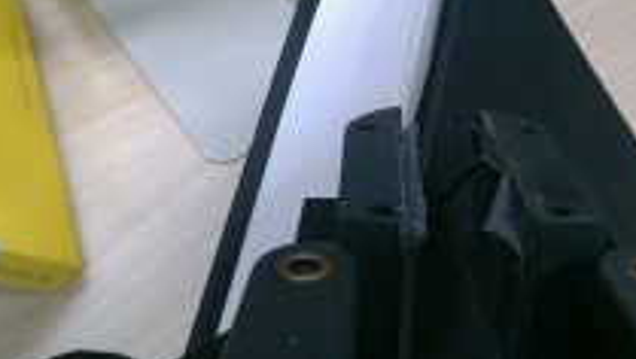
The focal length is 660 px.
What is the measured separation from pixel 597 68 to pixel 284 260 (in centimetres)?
32.4

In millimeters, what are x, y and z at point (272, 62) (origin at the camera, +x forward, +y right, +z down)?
(316, -21, -56)

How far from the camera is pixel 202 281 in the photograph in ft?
0.854

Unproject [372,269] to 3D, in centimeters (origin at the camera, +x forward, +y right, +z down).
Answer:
(8.0, 0.7, 1.1)

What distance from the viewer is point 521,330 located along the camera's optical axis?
3.09 inches

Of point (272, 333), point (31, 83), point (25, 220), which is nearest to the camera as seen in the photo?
point (272, 333)

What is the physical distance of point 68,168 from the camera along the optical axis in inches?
10.87

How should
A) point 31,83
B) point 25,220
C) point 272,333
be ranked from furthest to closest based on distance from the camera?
point 31,83 → point 25,220 → point 272,333

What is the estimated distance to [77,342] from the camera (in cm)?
24.4

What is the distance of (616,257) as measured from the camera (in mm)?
71

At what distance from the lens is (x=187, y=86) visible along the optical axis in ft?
0.990

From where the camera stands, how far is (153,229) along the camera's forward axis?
0.879 ft

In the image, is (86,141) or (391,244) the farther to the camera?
(86,141)

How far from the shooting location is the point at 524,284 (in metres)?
0.078

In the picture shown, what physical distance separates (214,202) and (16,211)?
0.074m

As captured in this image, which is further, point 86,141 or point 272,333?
point 86,141

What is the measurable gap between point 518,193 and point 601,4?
34.0 cm

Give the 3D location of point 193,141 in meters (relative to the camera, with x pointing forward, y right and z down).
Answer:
(0.289, -0.052, -0.017)

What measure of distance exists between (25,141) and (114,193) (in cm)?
3.8

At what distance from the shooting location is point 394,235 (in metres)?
0.079

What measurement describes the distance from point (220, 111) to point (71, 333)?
10.9 cm

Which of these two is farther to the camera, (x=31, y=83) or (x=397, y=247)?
(x=31, y=83)

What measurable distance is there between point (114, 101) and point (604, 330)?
10.25 inches
